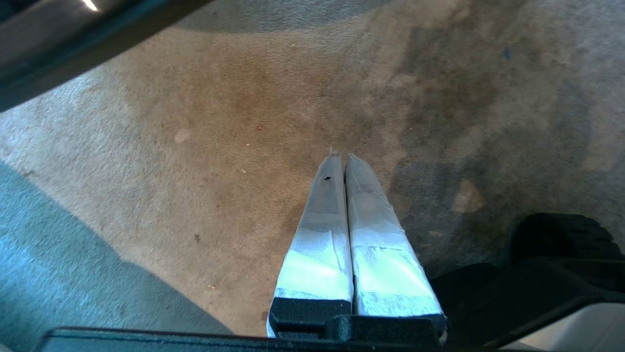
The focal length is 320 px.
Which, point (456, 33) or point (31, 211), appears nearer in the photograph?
point (456, 33)

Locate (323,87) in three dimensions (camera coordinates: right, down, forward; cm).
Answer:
(1.5, -13.5, 45.0)

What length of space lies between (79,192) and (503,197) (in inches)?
26.44

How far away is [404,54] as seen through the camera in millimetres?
435

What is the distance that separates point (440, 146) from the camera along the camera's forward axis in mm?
465

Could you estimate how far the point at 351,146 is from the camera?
1.540 ft

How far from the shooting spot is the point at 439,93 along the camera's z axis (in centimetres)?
44.6

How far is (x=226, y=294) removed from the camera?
1.778 feet

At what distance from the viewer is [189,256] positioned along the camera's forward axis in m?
0.527

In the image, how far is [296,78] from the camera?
0.449 metres

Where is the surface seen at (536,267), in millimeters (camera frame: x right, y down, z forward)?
(217, 83, 303)

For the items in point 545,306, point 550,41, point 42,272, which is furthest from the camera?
point 42,272

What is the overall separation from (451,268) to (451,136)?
0.217m

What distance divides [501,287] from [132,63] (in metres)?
0.547

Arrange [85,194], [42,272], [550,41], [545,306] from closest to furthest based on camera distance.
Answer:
[545,306] → [550,41] → [85,194] → [42,272]

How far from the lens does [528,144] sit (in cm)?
45.9

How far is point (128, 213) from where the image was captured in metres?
0.512

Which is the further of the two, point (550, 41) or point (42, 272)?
point (42, 272)

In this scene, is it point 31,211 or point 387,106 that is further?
point 31,211

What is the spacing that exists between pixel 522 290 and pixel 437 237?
0.206 metres

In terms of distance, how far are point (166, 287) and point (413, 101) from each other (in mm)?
506

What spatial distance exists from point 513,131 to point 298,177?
0.323 m

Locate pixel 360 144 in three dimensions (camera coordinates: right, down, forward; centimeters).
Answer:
(7.0, -5.5, 46.8)
